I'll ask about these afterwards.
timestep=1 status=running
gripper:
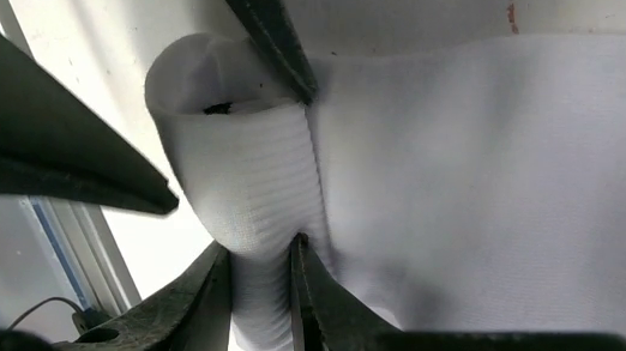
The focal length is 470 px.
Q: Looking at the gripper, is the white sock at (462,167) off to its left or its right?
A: right
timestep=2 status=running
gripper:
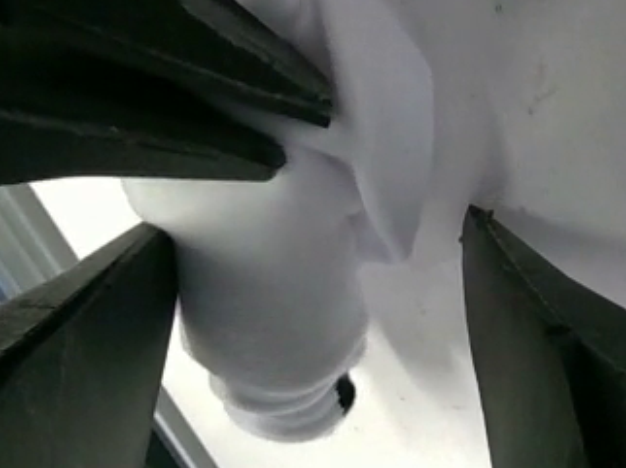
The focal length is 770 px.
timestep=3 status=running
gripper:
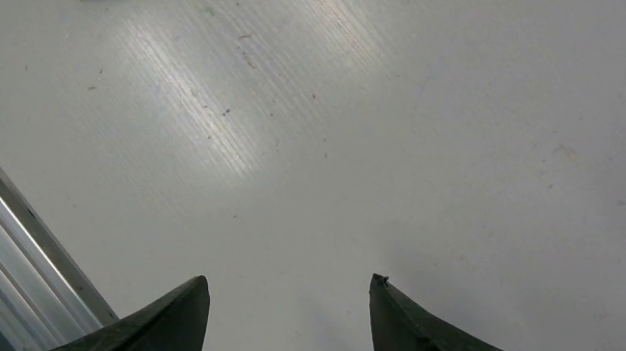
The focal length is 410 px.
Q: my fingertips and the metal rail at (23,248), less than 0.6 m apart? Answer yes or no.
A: Yes
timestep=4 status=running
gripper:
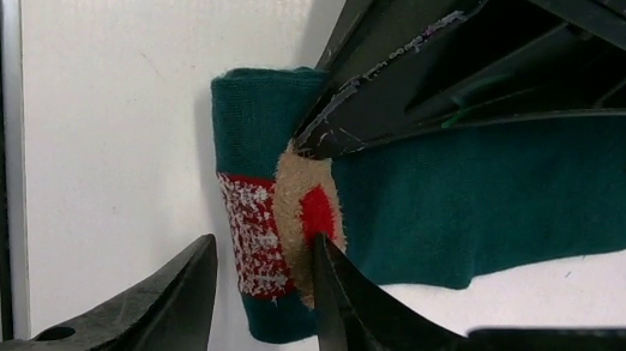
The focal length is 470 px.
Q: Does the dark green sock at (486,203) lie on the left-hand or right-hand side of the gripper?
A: right
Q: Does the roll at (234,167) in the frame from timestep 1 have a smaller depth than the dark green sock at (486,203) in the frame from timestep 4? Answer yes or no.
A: Yes
